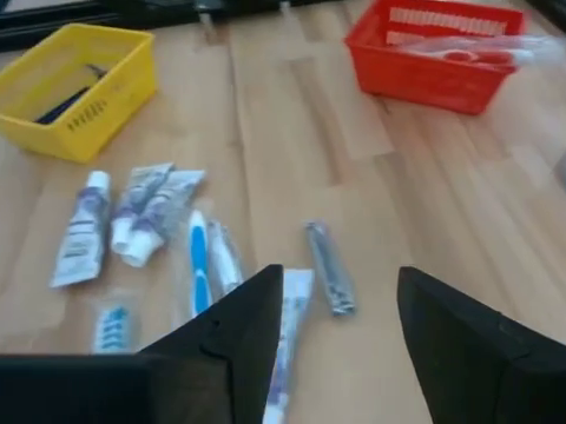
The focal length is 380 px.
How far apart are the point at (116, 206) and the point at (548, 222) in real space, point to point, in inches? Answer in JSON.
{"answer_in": 13.7}

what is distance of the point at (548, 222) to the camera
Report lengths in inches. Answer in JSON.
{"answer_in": 10.7}

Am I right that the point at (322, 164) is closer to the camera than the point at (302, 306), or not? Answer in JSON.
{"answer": false}

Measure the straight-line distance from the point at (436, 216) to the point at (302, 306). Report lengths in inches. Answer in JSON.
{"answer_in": 5.2}

